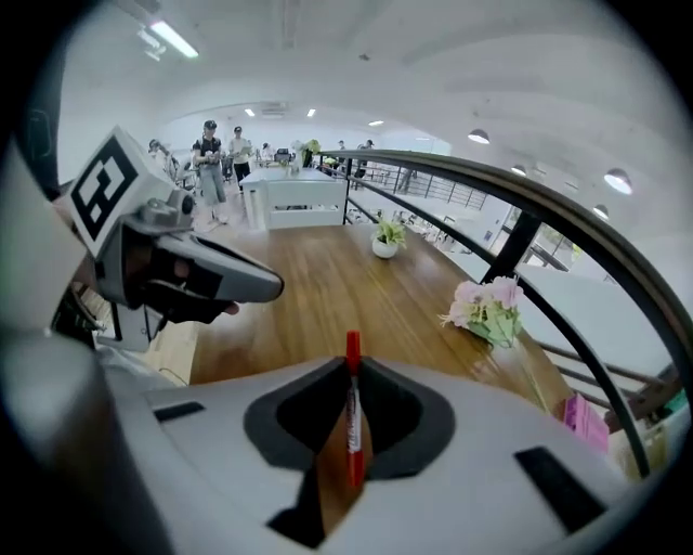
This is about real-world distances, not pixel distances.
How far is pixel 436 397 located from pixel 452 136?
5.818 m

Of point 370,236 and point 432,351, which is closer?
point 432,351

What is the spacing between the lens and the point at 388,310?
0.884 feet

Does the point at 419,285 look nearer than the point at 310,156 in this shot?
Yes

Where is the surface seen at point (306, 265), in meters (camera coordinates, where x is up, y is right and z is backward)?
(0.022, -0.097, -0.339)

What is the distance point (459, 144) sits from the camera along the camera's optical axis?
333.5 cm

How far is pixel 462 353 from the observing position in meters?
0.213

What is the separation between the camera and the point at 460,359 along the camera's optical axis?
20.6cm

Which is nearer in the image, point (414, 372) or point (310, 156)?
point (414, 372)

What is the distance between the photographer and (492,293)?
21.1cm

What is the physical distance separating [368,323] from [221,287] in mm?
201

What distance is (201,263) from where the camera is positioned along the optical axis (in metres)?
0.083

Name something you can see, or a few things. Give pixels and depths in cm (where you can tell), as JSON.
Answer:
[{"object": "marker", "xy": [354, 434]}, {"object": "small potted plant", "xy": [384, 241], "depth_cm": 38.1}]

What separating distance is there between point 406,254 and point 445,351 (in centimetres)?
27.9

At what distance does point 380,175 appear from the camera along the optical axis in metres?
4.308

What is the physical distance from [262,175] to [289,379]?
69.01 inches

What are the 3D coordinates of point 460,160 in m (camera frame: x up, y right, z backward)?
(0.357, 0.338, -0.390)

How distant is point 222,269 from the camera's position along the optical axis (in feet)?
0.305
